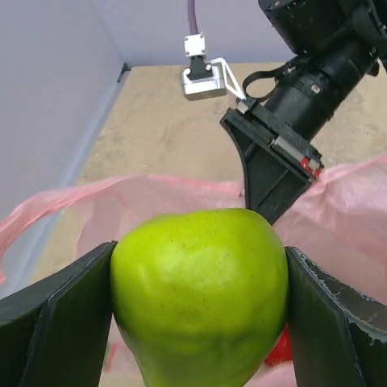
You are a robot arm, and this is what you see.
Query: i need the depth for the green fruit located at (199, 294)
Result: 10.0cm.
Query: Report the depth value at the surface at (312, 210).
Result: 30.9cm.
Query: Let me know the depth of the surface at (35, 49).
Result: 66.0cm.
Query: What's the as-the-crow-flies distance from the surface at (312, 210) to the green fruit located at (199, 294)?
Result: 23.5cm.
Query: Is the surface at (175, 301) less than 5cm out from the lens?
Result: No.
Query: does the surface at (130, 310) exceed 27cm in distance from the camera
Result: No.
